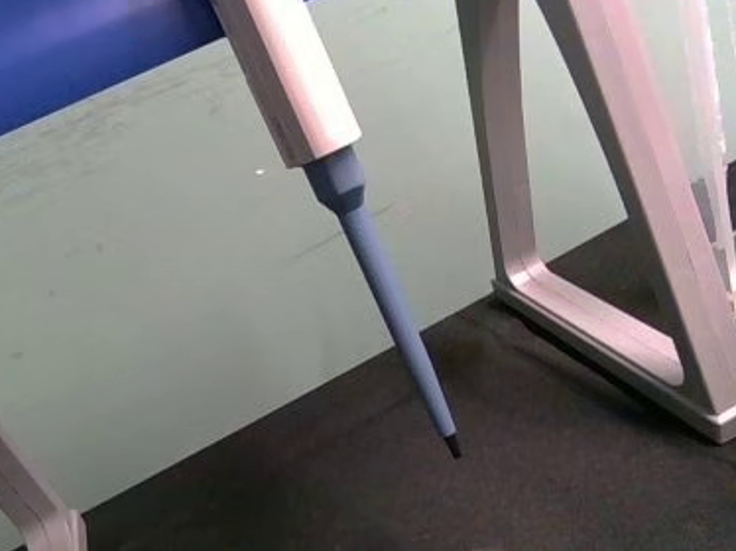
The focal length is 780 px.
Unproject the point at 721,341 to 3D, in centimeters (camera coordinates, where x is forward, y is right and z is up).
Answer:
(30.0, 13.0, -2.4)

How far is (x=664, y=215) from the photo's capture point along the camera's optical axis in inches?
11.26

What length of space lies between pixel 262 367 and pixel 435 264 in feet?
0.675

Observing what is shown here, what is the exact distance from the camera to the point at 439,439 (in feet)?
1.183

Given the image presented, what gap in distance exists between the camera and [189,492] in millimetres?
384

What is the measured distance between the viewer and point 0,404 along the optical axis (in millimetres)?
643

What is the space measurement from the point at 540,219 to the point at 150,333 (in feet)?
1.391

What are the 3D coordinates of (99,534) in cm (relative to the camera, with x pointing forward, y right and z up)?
(37.9, -13.5, -13.1)

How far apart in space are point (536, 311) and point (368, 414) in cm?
10.0

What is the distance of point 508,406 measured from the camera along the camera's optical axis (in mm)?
366

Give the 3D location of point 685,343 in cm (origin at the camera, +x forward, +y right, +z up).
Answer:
(30.0, 11.7, -2.5)

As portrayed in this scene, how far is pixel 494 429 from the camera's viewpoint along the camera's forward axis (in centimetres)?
35.5

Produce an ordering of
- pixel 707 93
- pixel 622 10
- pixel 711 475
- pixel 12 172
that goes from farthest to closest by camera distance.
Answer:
pixel 12 172
pixel 707 93
pixel 711 475
pixel 622 10

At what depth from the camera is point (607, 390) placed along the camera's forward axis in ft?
1.165

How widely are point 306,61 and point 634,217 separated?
0.457ft

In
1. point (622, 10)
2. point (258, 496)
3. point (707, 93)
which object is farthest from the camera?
point (258, 496)

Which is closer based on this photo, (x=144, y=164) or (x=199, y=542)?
(x=199, y=542)

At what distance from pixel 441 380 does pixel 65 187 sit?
14.93 inches

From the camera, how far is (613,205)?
890mm

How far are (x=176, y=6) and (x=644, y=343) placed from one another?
24.2cm

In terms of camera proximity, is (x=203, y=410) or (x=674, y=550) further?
(x=203, y=410)

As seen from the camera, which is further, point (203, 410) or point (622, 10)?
point (203, 410)

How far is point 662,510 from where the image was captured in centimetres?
29.0
